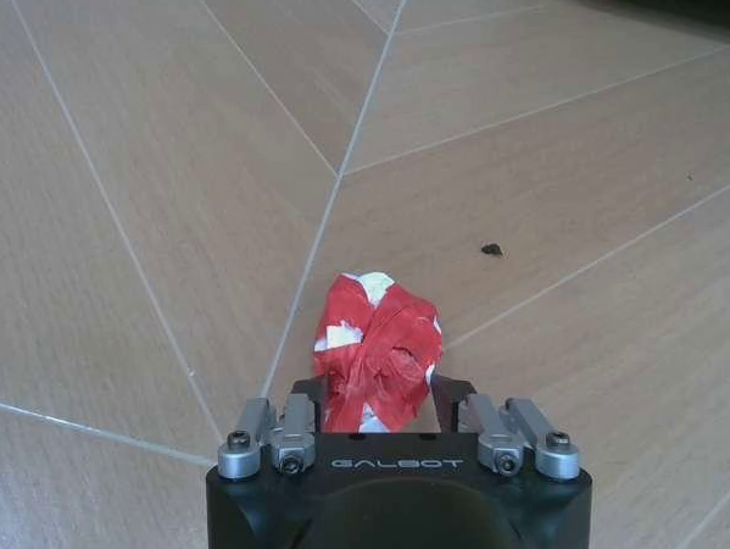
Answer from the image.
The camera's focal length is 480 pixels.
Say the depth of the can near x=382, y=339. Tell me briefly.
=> 210 mm, roughly.
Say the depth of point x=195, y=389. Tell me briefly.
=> 239 mm, roughly.
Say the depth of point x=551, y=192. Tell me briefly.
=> 365 mm, roughly.
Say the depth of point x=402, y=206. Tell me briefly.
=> 333 mm, roughly.
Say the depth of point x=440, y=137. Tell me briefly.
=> 385 mm, roughly.
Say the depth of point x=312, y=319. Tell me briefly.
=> 270 mm, roughly.
